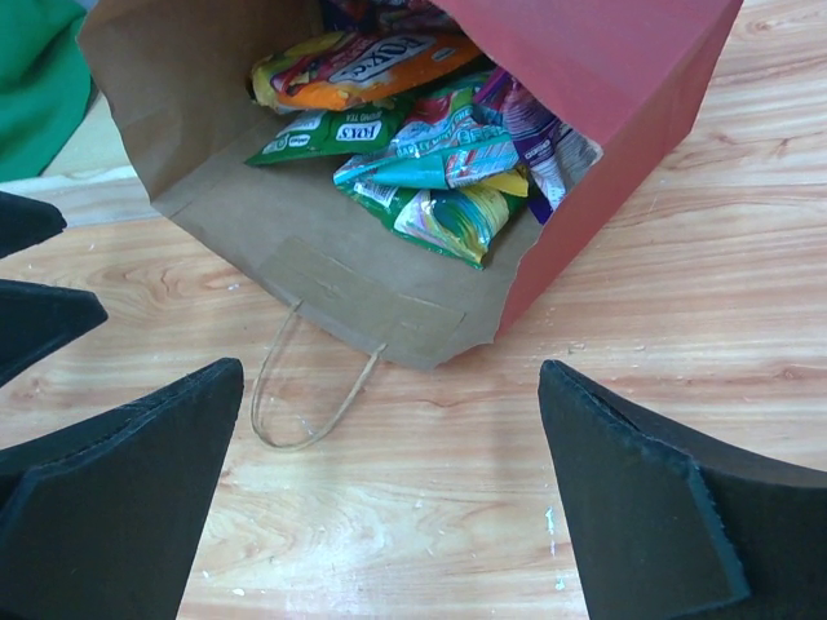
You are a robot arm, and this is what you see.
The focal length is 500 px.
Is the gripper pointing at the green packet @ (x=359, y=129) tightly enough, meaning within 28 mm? no
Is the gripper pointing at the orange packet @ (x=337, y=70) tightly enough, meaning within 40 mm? no
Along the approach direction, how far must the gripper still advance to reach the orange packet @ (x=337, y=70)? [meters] Around 0.270 m forward.
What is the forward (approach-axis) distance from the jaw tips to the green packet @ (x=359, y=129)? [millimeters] About 236 mm along the axis.
